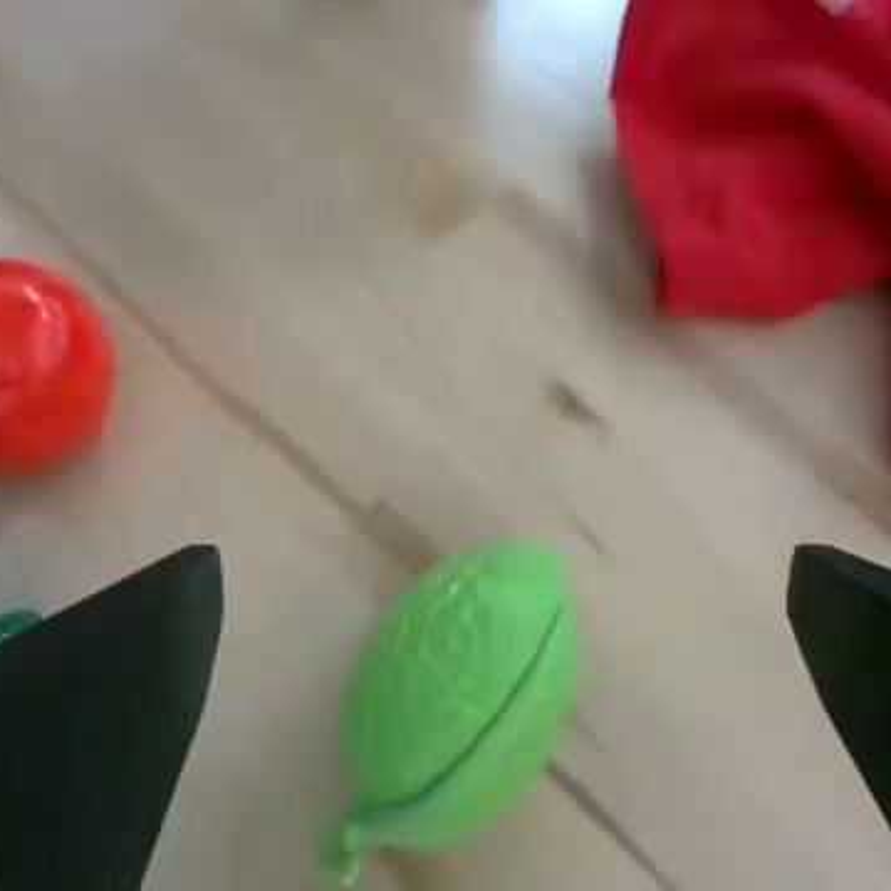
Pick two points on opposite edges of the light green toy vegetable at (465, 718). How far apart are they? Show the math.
True span: about 4.9 cm
Edge pixels: (342, 703), (560, 731)
Apparent span = sqrt((560 - 342)^2 + (731 - 703)^2) = 220 px
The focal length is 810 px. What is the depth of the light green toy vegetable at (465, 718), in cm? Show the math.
Depth = focal length * true span / apparent span = 810 * 4.9 / 220 = 18.0 cm
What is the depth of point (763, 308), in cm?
25.3
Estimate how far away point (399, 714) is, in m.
0.168
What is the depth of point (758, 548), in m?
0.234
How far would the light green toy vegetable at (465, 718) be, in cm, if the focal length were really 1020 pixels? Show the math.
Depth = focal length * true span / apparent span = 1020 * 4.9 / 220 = 22.7 cm
